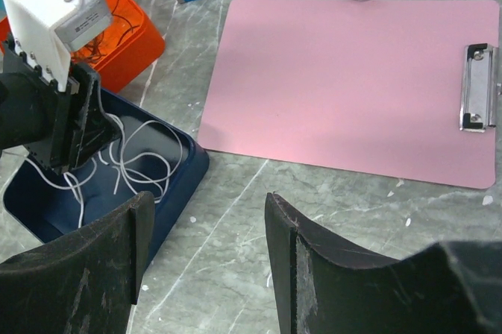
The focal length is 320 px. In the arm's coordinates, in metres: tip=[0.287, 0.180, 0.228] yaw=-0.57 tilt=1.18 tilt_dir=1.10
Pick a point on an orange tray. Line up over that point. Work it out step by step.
Orange tray: pixel (130, 46)
Where the gripper would land: (264, 234)
Offset right in the image ≈ -0.151 m
Offset up in the image ≈ 0.228 m
Image right, in the arm's axes = (cos(yaw), sin(yaw)) = (cos(-0.57), sin(-0.57)) = (0.842, -0.540)
Image up, in the arm's axes = (-sin(yaw), cos(yaw)) = (0.540, 0.842)
Move = offset right × image right + offset up × image up = -0.151 × (0.842, -0.540) + 0.228 × (0.540, 0.842) = (-0.004, 0.274) m
Goal = tip + move = (0.287, 0.180) + (-0.004, 0.274) = (0.283, 0.454) m
Length of the move = √((-0.004)² + 0.274²) = 0.274 m
Already lined up (within 0.02 m)? 0.274 ≥ 0.02, so no
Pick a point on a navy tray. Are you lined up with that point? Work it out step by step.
Navy tray: pixel (42, 206)
Where the gripper would land: (264, 234)
Offset right in the image ≈ -0.290 m
Offset up in the image ≈ 0.041 m
Image right, in the arm's axes = (cos(yaw), sin(yaw)) = (cos(-0.57), sin(-0.57)) = (0.842, -0.540)
Image up, in the arm's axes = (-sin(yaw), cos(yaw)) = (0.540, 0.842)
Move = offset right × image right + offset up × image up = -0.290 × (0.842, -0.540) + 0.041 × (0.540, 0.842) = (-0.222, 0.191) m
Goal = tip + move = (0.287, 0.180) + (-0.222, 0.191) = (0.065, 0.371) m
Length of the move = √((-0.222)² + 0.191²) = 0.293 m
Lined up (within 0.02 m)? 0.293 ≥ 0.02, so no
